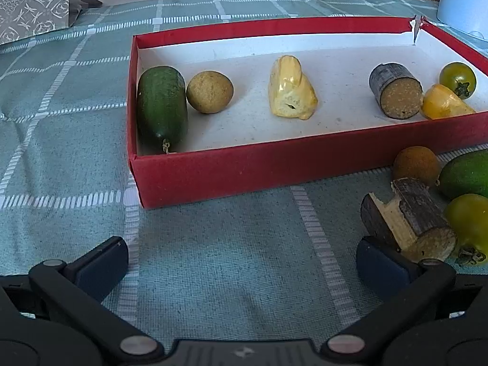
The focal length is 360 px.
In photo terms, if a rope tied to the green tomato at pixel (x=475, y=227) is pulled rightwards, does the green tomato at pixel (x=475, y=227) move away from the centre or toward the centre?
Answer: away from the centre
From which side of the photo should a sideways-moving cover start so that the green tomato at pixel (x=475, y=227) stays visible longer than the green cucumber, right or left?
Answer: left
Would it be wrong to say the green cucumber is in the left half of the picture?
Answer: no
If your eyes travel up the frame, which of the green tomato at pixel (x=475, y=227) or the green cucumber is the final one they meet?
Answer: the green cucumber
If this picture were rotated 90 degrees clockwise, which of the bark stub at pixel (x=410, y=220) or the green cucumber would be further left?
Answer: the bark stub
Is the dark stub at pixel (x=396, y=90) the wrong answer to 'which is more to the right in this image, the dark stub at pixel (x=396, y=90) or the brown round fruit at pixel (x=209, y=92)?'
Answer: no
